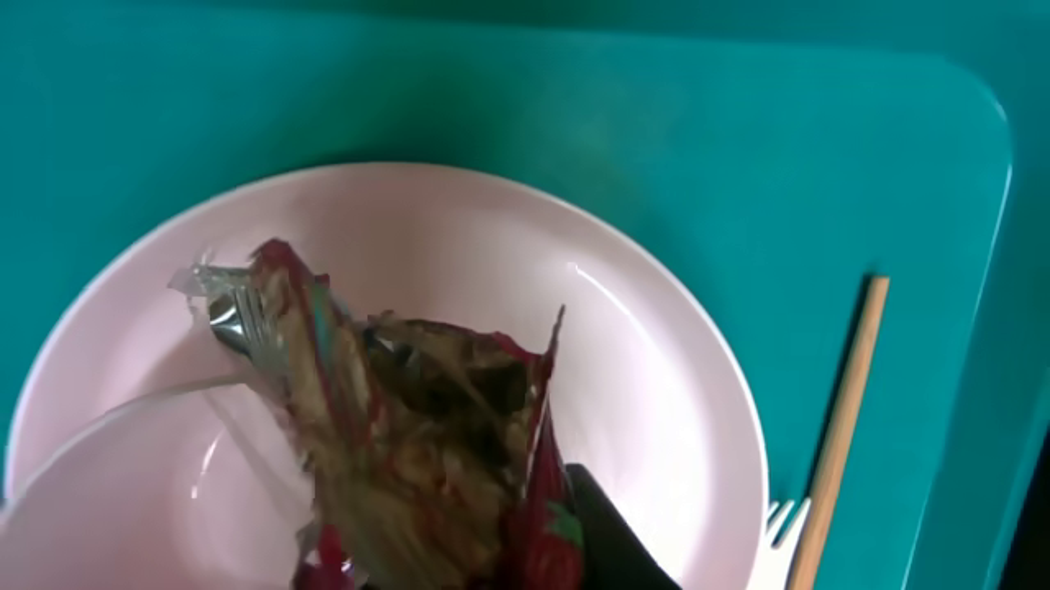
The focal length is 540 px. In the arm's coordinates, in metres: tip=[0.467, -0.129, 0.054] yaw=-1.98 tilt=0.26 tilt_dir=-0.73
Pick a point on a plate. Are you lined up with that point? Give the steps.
Plate: pixel (657, 377)
Spot straight below the gripper: (507, 378)
Error right in the picture ≈ 0.037 m
Error up in the picture ≈ 0.004 m
Picture right, in the arm's axes = (cos(yaw), sin(yaw)) = (cos(-1.98), sin(-1.98)) = (-0.398, -0.917)
Picture up, in the arm's axes = (-sin(yaw), cos(yaw)) = (0.917, -0.398)
Move = error right × picture right + error up × picture up = 0.037 × (-0.398, -0.917) + 0.004 × (0.917, -0.398) = (-0.011, -0.036) m
Target = tip + move = (0.467, -0.129) + (-0.011, -0.036) = (0.456, -0.165) m
Distance to move = √((-0.011)² + (-0.036)²) = 0.038 m
Lined up (within 0.02 m)? 0.038 ≥ 0.02, so no
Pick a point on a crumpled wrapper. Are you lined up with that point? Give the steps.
Crumpled wrapper: pixel (412, 428)
Spot straight below the gripper: (507, 378)
Error right in the picture ≈ -0.017 m
Error up in the picture ≈ 0.019 m (as if seen from straight overhead; perspective puts the point's pixel below the landing spot)
Picture right, in the arm's axes = (cos(yaw), sin(yaw)) = (cos(-1.98), sin(-1.98)) = (-0.398, -0.917)
Picture up, in the arm's axes = (-sin(yaw), cos(yaw)) = (0.917, -0.398)
Move = error right × picture right + error up × picture up = -0.017 × (-0.398, -0.917) + 0.019 × (0.917, -0.398) = (0.024, 0.008) m
Target = tip + move = (0.467, -0.129) + (0.024, 0.008) = (0.491, -0.121) m
Distance to move = √(0.024² + 0.008²) = 0.025 m
Lined up (within 0.02 m)? 0.025 ≥ 0.02, so no
